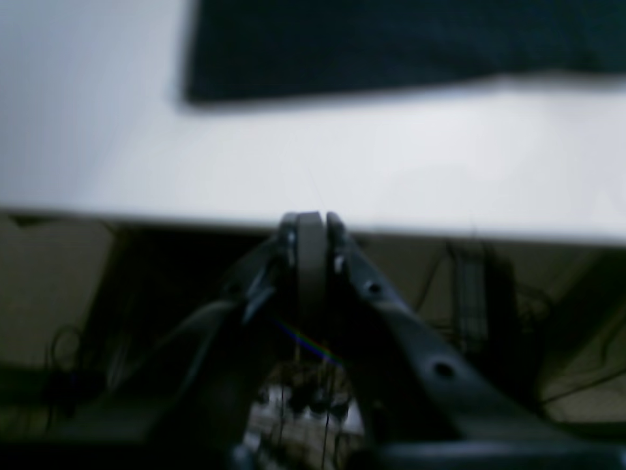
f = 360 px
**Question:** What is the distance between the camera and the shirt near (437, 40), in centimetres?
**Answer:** 20.5 cm

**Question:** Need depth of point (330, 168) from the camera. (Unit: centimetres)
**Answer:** 18.3 cm

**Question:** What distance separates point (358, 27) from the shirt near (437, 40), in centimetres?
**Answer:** 4.6 cm

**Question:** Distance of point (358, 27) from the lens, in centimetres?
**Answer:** 21.1 cm

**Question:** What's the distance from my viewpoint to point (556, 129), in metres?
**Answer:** 0.180 m

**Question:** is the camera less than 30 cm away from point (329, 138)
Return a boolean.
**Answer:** True

